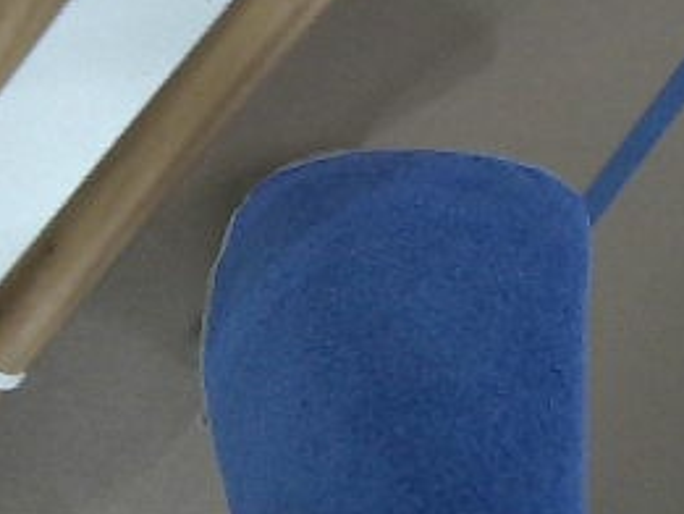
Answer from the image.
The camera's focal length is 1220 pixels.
Q: Is the spot at [276, 35] in front of the spot at [585, 129], as seen from the camera? Answer yes or no.
A: yes
Q: At what distance from the camera does the spot at [229, 17] appear? Report lengths in cm.
A: 22.9 centimetres
Q: Depth-wise, which is further back, the spot at [588, 48] or the spot at [114, 239]?
A: the spot at [588, 48]
Q: Depth reading at the spot at [517, 82]? Report lengths in cm.
A: 36.0 centimetres
Q: Estimate depth: the spot at [171, 323]. Report lengths in cm.
A: 36.6 centimetres
Q: Give me the direct distance from the spot at [588, 48] to the spot at [517, 82]. Report lengths in cm.
A: 2.4 centimetres
